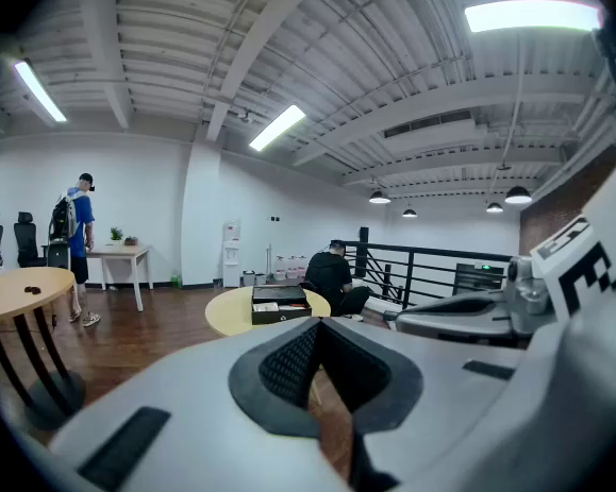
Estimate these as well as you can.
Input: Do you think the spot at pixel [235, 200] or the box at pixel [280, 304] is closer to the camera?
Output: The box at pixel [280, 304]
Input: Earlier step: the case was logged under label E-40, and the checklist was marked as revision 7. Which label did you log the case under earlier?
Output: E-40
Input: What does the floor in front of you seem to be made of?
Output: Dark brown wood
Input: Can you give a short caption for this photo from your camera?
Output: Two people in dark caps are in a white-walled loft room, seen past a gripper.
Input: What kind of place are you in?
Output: An indoor, office-like loft space
